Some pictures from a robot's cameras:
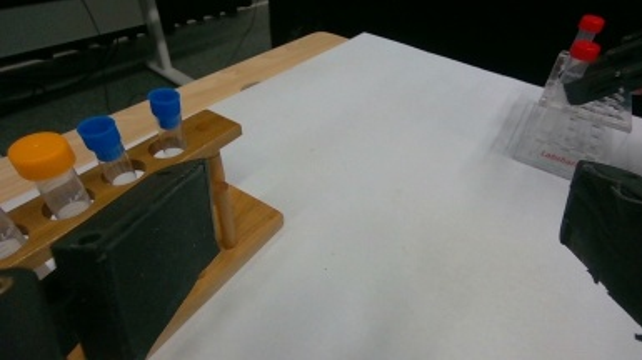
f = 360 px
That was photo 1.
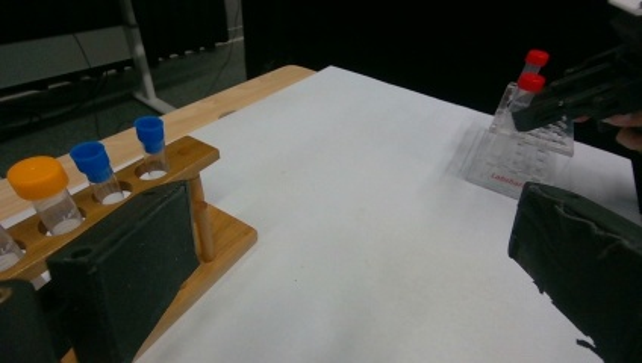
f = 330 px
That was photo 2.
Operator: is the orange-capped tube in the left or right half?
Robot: Left.
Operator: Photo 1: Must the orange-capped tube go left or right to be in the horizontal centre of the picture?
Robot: Right.
